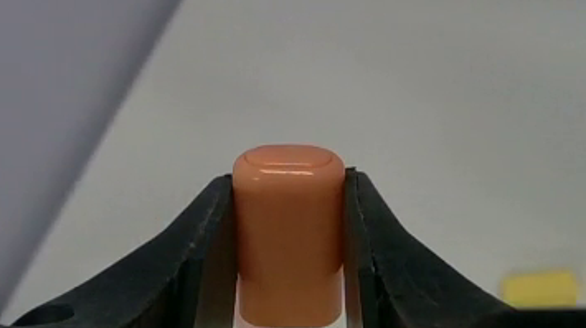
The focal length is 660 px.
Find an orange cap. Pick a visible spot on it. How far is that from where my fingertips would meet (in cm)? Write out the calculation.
Where the fingertips would meet: at (292, 191), depth ≈ 14.9 cm
Orange cap: at (288, 185), depth ≈ 13.3 cm
Forward = object depth - fingertip depth = 13.3 - 14.9 = -1.6 cm
Right of the fingertips ≈ 0.0 cm
Down from the fingertips ≈ -0.3 cm
Straight-line distance = sqrt(forward^2 + right^2 + down^2) = sqrt((-1.6)^2 + 0.0^2 + (-0.3)^2) = 1.6 cm
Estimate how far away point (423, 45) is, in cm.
52.0
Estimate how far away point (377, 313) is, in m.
0.077
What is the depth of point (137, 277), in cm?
8.9
